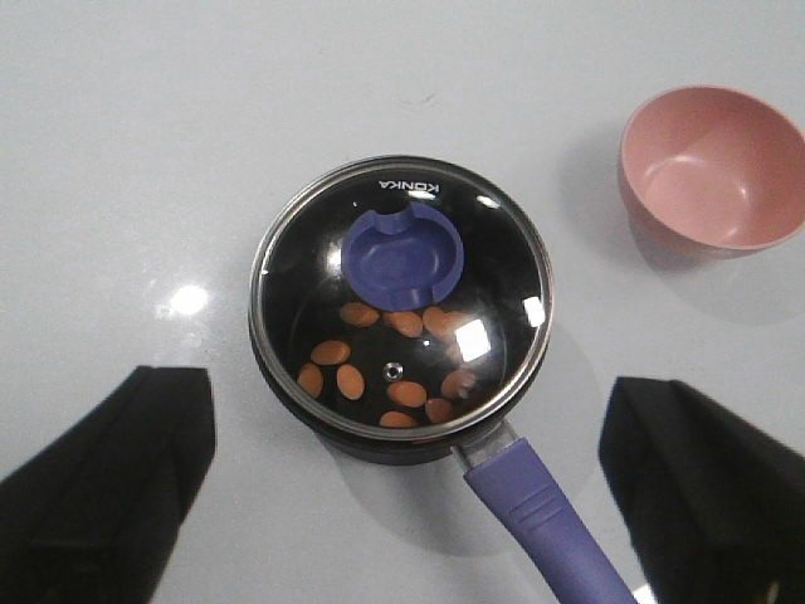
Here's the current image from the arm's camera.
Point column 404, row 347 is 2.7 centimeters above the table.
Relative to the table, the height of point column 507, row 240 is 8.8 centimeters.
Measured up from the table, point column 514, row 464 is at 8.3 centimeters.
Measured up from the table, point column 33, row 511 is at 32.8 centimeters.
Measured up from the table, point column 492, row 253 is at 8.0 centimeters.
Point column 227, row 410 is 0.0 centimeters above the table.
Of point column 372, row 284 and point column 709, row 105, point column 372, row 284 is higher.
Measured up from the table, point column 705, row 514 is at 32.3 centimeters.
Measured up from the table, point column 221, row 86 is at 0.0 centimeters.
